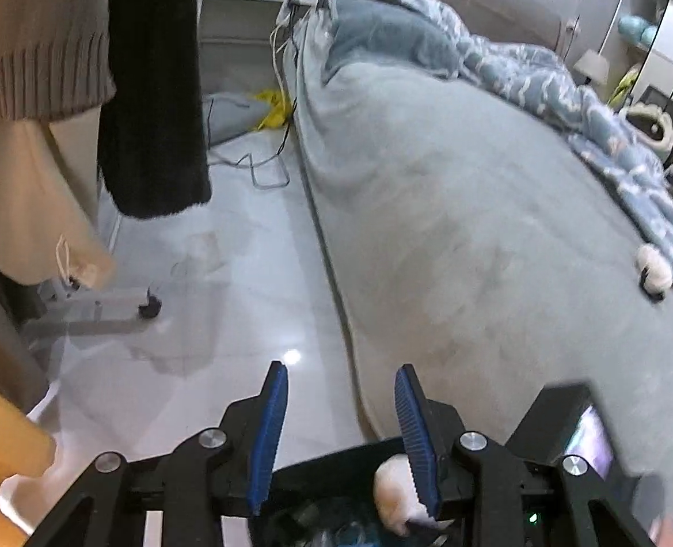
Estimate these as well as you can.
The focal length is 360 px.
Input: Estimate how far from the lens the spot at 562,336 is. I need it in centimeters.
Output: 27
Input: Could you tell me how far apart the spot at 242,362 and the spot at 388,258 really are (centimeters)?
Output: 35
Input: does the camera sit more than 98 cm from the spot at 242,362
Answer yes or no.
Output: no
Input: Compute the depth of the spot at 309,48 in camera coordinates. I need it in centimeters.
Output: 102
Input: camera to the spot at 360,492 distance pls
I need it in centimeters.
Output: 50
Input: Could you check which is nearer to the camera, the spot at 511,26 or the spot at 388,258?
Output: spot at 388,258
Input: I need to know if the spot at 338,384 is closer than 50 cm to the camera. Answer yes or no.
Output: no
